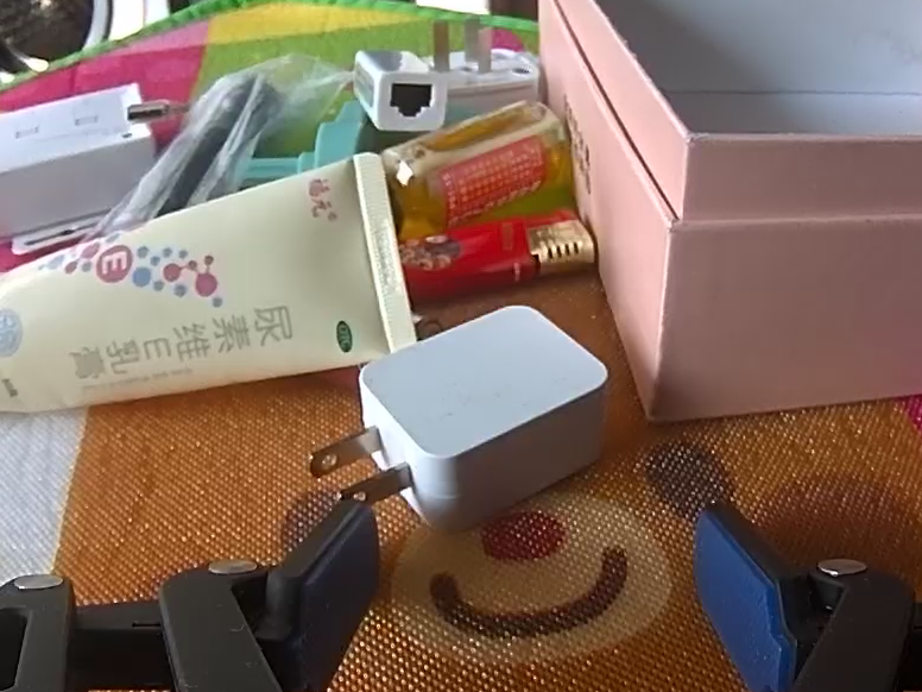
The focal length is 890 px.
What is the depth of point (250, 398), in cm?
20.4
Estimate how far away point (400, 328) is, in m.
0.19
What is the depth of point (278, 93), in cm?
28.3
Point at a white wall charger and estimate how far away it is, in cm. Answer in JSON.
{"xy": [485, 417], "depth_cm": 17.0}
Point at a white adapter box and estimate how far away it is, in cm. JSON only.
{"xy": [57, 168], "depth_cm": 26.2}
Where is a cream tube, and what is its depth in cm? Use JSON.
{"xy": [152, 316], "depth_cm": 18.2}
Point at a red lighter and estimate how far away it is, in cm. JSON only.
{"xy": [497, 257], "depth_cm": 23.9}
